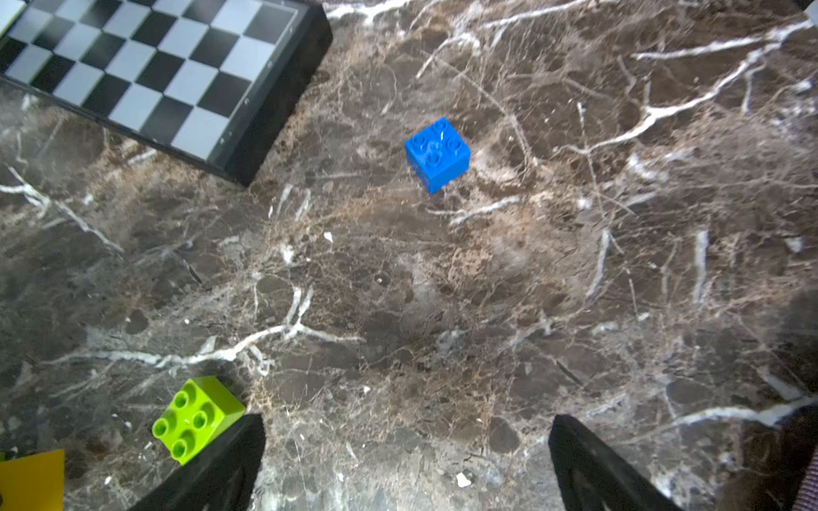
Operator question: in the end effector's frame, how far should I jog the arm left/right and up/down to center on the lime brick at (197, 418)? To center the lime brick at (197, 418) on the tool axis, the gripper moves 11.6 cm to the left and 5.5 cm down.
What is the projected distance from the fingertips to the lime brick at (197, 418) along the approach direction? For the fingertips to be even with the lime brick at (197, 418), the arm must advance 4.2 cm.
